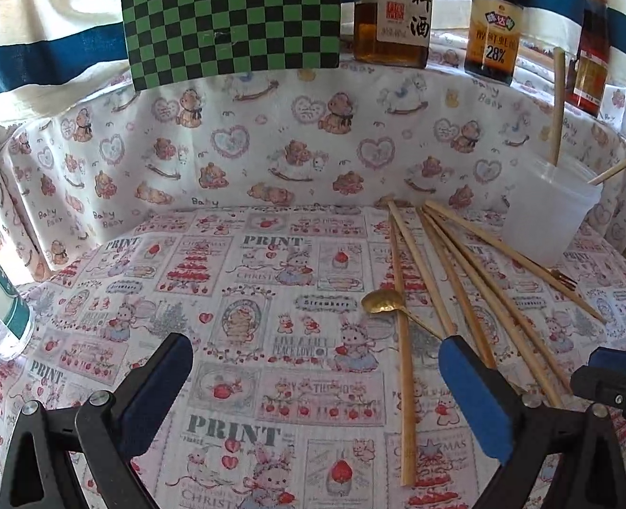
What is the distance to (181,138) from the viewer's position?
24.0 cm

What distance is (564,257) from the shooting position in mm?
243

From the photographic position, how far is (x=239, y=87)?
0.21m

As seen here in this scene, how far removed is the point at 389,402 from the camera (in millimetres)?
152

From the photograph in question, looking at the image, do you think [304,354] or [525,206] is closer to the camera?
[304,354]

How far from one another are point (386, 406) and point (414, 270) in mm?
121

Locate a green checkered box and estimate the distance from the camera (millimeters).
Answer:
[229, 14], 153 millimeters

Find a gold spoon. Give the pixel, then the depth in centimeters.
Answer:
[382, 303], 19.9 centimeters

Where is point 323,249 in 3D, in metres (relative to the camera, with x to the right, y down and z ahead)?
(0.009, -0.005, 0.253)

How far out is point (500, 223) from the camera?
0.937ft

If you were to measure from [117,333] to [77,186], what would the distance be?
0.20 metres

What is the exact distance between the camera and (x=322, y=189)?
0.930ft

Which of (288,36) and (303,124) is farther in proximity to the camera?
(303,124)

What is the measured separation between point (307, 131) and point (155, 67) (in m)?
0.15

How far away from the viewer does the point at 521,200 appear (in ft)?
0.75

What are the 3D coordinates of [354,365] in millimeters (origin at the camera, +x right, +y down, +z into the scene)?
(26, 69, 171)

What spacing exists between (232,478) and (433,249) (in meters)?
0.24

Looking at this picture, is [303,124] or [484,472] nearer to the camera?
[484,472]

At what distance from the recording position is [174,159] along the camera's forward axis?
0.26m
